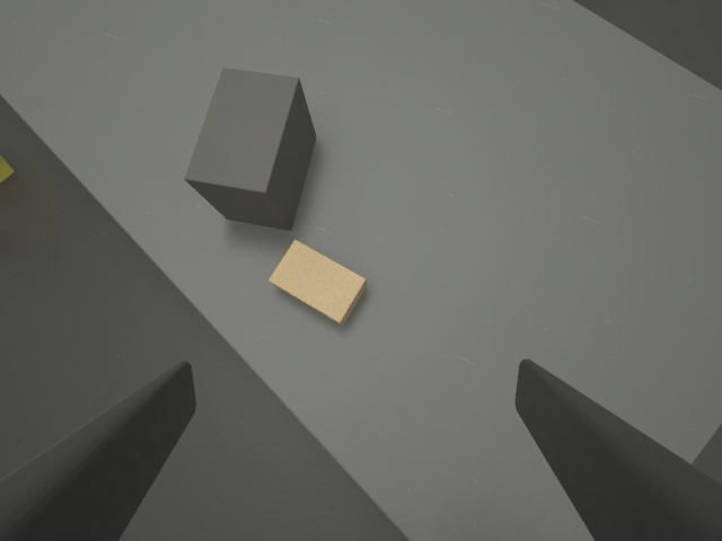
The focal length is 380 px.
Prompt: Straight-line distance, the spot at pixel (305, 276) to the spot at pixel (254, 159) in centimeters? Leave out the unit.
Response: 12

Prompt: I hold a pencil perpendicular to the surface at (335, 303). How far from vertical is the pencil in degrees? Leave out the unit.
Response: 0

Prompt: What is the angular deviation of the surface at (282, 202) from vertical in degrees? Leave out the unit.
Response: 0

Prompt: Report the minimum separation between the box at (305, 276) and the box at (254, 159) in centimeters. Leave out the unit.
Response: 2

